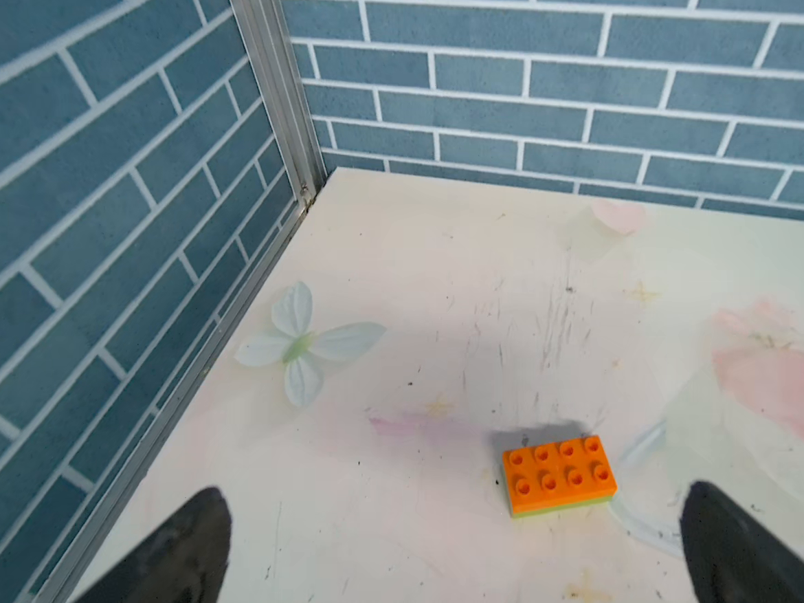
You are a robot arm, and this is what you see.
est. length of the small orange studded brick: 64 millimetres
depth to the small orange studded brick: 284 millimetres
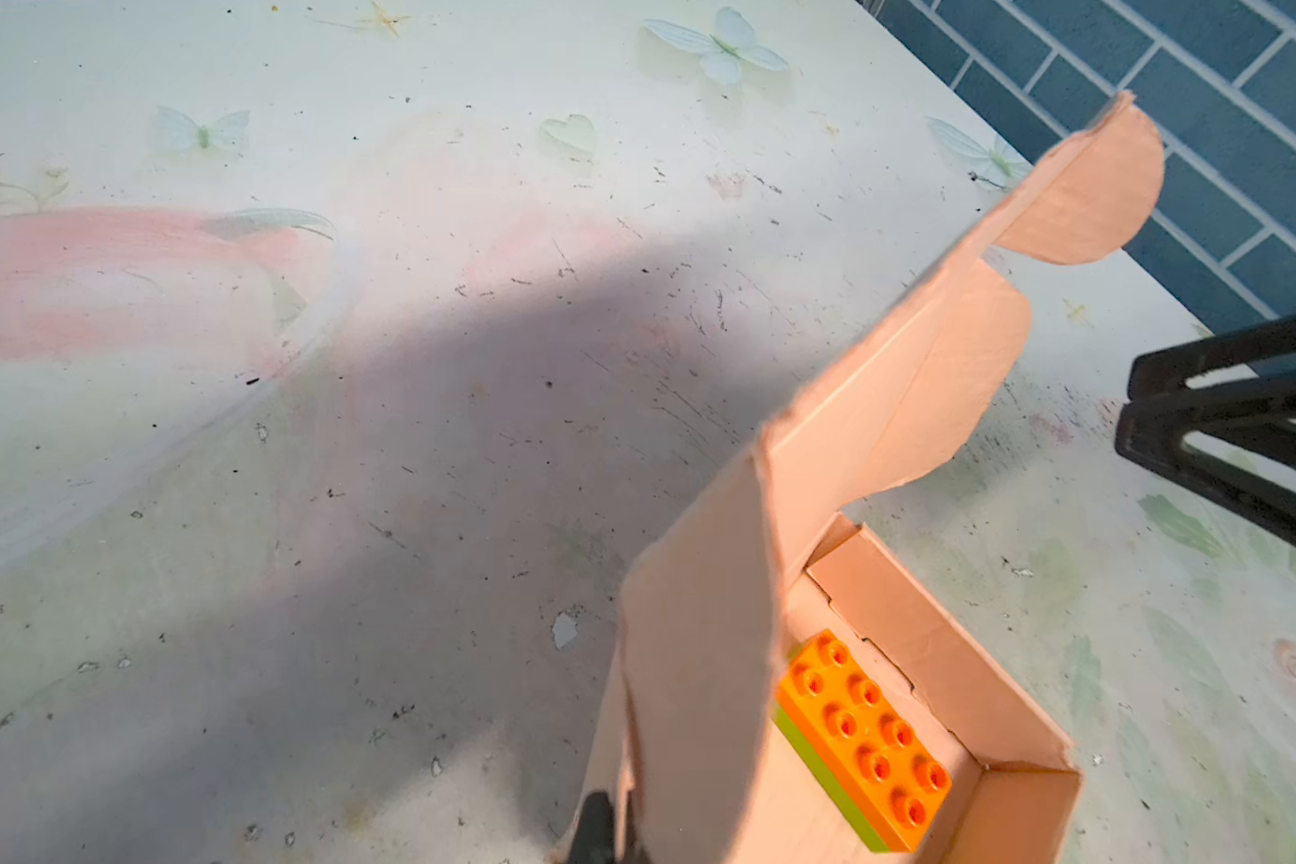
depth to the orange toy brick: 211 millimetres
